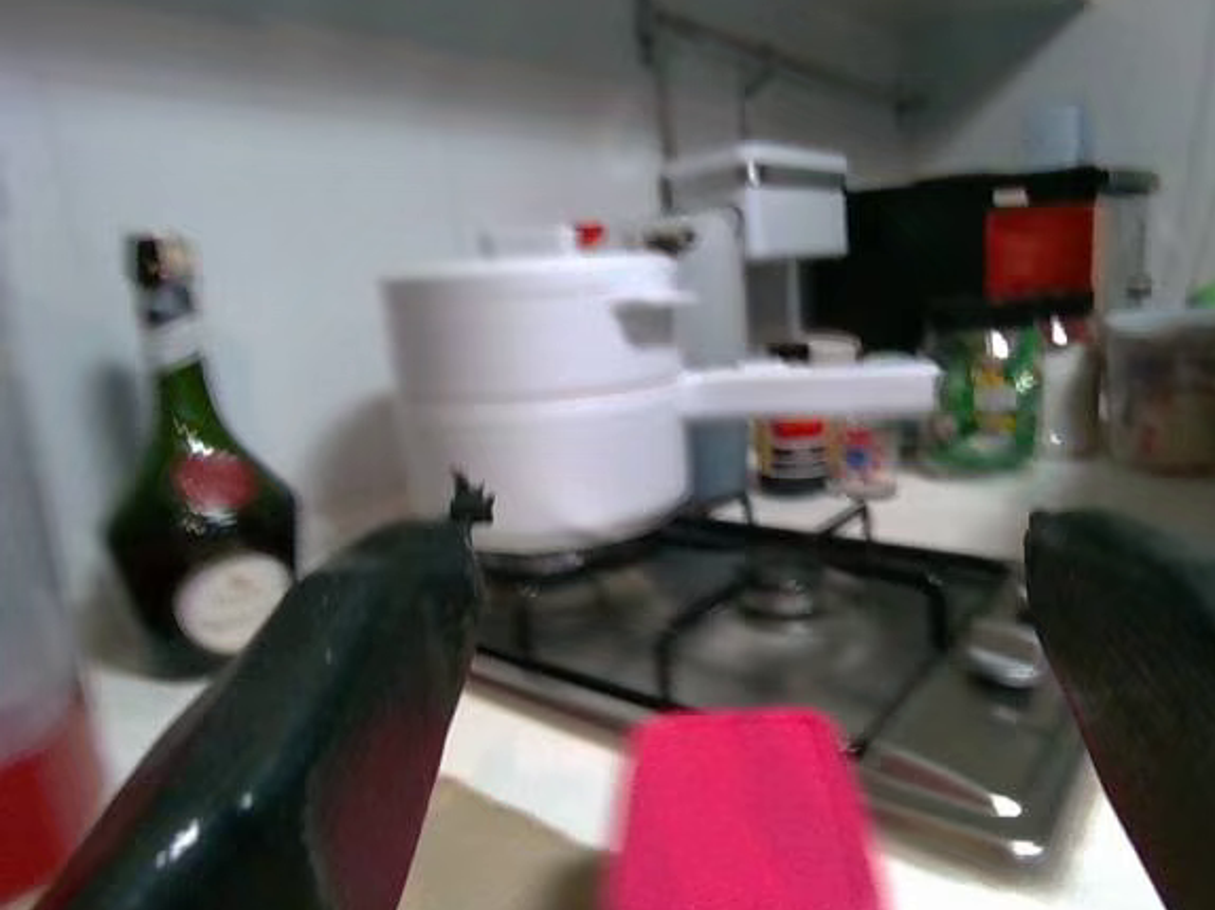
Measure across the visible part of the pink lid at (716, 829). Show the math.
Physical size: about 6.3 cm
Edges: (619, 829), (871, 829)
Size in the image = 871 - 619 = 252 px
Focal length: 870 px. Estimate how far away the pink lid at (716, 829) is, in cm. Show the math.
Depth = focal length * physical size / size in the image = 870 * 6.3 / 252 = 21.8 cm
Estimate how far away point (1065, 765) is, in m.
0.335
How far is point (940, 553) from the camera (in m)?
0.559
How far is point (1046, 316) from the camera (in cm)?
81.1
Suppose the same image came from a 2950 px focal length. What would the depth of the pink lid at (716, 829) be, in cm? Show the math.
Depth = focal length * physical size / size in the image = 2950 * 6.3 / 252 = 73.8 cm
